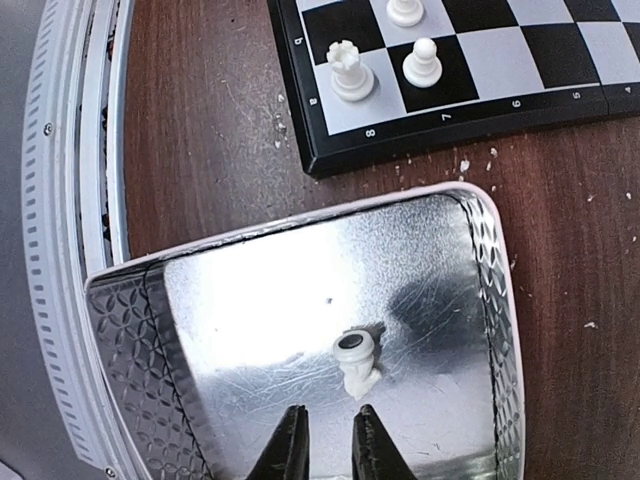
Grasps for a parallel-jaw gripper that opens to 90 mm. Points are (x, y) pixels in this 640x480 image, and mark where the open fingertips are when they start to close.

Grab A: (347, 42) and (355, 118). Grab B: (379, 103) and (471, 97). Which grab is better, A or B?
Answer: A

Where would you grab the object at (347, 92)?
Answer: [[306, 79], [396, 74]]

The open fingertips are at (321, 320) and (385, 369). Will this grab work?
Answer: No

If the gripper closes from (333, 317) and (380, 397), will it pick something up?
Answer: No

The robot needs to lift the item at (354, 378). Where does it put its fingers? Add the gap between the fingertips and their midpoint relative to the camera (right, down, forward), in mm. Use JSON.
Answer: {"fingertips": [[319, 371], [402, 357]], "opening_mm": 39, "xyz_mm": [16, 58, 148]}

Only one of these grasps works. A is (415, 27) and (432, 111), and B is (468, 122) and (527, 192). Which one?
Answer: A

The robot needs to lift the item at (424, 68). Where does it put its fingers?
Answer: [[419, 34], [424, 103]]

